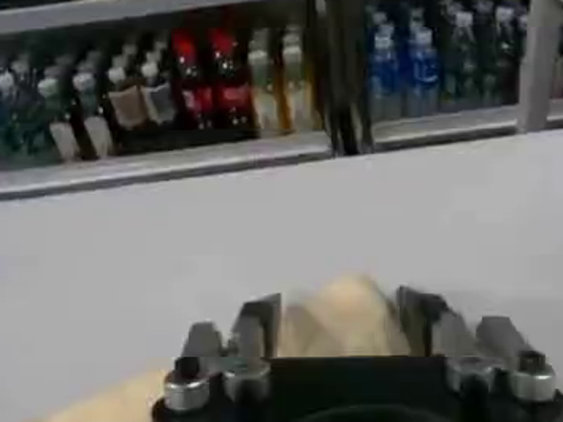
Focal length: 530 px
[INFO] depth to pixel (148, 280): 20.4 centimeters.
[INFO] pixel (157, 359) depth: 17.8 centimeters.
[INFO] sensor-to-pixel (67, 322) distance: 19.4 centimeters.
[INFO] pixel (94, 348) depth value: 18.4 centimeters.
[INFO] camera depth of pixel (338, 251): 20.2 centimeters.
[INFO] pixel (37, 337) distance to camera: 19.1 centimeters.
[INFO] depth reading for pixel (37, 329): 19.4 centimeters.
